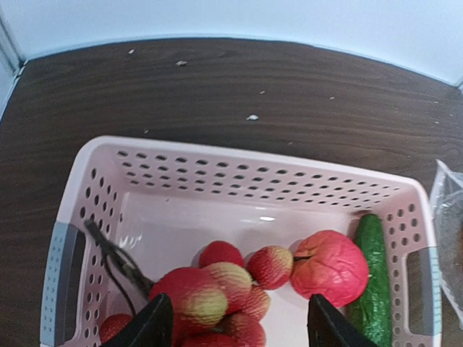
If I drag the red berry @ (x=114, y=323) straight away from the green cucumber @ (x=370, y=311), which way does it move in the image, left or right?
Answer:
Left
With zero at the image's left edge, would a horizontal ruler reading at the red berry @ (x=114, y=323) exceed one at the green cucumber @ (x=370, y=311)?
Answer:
No
